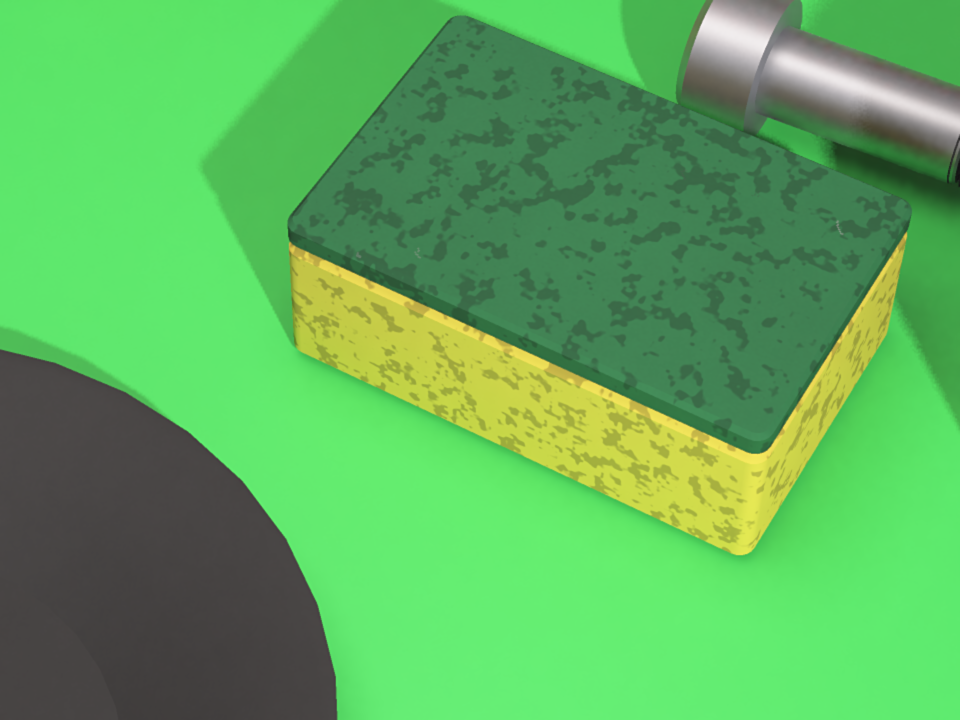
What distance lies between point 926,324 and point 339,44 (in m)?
0.142

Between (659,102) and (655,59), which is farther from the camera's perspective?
(655,59)

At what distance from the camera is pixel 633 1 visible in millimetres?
633

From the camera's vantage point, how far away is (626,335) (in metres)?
0.525

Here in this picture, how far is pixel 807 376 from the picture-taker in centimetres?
52.1

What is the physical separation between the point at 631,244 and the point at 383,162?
51 millimetres

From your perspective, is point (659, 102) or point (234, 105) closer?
point (659, 102)

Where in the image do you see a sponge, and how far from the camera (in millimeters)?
(597, 279), 533 millimeters

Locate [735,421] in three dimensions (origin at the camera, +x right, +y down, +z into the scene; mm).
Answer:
(46, 11, 514)

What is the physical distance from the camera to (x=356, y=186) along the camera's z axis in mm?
546

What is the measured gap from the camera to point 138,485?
532 millimetres

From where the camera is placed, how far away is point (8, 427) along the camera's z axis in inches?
21.28

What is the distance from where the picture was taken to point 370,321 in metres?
0.548

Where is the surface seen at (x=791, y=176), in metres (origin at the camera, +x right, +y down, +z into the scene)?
(0.060, -0.035, 0.550)

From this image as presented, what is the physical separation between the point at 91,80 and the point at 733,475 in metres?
0.179

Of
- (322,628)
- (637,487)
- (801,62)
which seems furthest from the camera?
(801,62)

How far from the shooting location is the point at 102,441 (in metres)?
0.537
